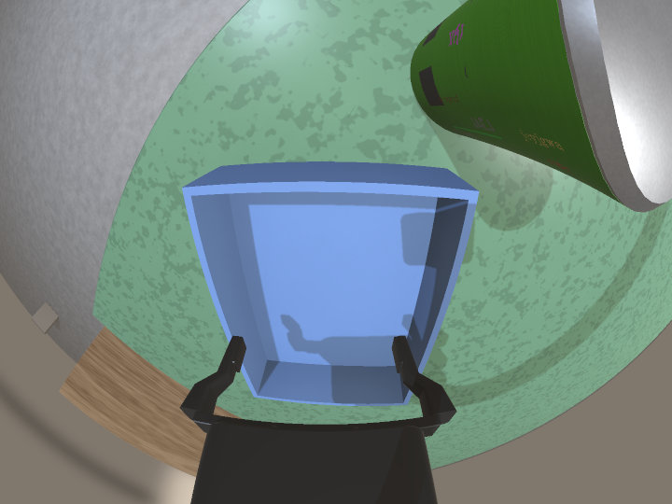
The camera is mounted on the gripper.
depth reading for point column 305, row 73 - 5 inches
camera-nearest of the can near column 545, row 98 and the tray near column 330, row 271 - the can
farther from camera (point column 148, row 31 vs point column 301, row 326) - point column 148, row 31
